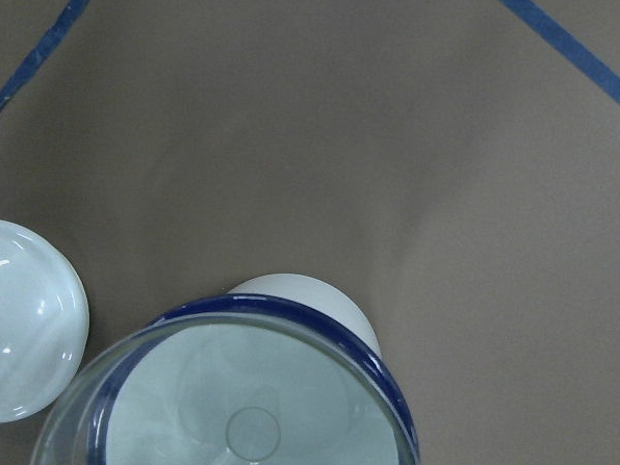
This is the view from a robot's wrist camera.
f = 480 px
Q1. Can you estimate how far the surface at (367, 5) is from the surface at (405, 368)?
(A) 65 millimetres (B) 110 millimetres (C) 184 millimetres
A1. C

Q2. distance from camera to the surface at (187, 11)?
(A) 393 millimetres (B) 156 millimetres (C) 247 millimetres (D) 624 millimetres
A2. C

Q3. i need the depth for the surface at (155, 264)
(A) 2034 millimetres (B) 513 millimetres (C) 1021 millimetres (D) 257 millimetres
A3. D

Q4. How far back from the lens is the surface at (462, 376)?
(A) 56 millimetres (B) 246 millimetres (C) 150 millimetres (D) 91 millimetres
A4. B

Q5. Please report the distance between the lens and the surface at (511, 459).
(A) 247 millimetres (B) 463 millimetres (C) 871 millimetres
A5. A

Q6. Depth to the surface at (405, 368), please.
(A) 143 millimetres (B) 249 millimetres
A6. B

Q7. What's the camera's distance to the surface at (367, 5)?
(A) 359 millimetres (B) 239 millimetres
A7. B

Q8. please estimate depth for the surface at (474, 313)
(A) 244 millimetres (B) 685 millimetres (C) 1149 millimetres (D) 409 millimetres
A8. A

